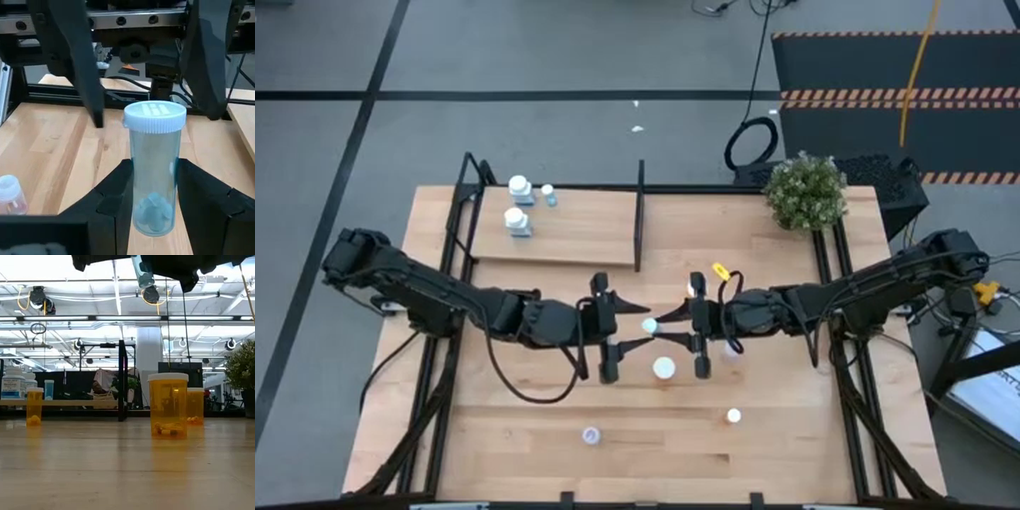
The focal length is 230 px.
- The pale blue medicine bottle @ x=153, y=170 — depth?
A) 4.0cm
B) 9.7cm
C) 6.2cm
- B
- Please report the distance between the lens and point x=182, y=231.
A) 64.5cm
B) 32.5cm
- B
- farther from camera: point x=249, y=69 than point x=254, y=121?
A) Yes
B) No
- A
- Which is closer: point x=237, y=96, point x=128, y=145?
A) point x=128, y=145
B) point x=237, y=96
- A
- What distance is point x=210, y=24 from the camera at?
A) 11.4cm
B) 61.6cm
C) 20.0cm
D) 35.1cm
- A
